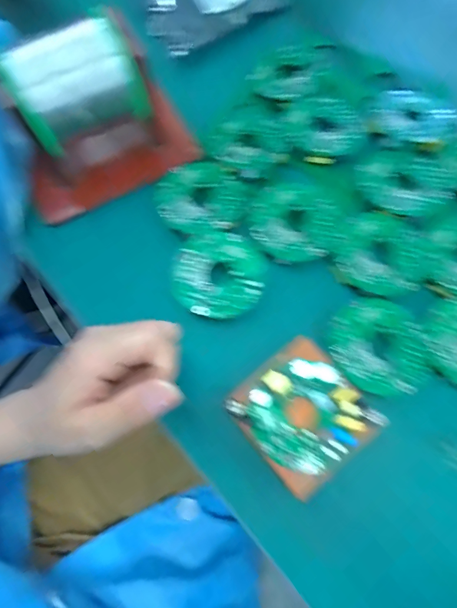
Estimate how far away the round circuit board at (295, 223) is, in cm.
26.4
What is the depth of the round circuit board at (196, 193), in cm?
27.3
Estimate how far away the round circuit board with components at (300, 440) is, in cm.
21.2
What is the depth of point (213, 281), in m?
0.25
